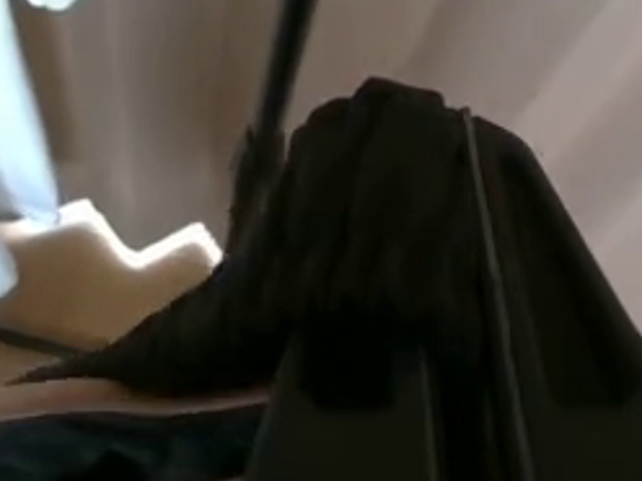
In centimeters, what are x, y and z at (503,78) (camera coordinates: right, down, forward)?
(18.7, -16.9, 84.8)

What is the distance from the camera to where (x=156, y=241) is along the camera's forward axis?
4.530ft

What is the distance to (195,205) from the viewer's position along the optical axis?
1.258 m

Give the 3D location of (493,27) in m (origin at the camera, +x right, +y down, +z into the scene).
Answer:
(0.164, -0.206, 0.783)

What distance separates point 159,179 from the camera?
3.867 feet

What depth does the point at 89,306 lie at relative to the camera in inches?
52.71

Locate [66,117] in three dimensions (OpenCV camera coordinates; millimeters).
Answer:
(-309, -151, 1025)

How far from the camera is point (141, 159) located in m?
1.126

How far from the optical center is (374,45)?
84.1 cm

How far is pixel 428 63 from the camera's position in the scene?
84.9 cm

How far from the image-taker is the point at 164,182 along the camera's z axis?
1.192m

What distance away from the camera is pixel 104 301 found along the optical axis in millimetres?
1350

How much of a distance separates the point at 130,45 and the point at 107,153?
0.774 ft
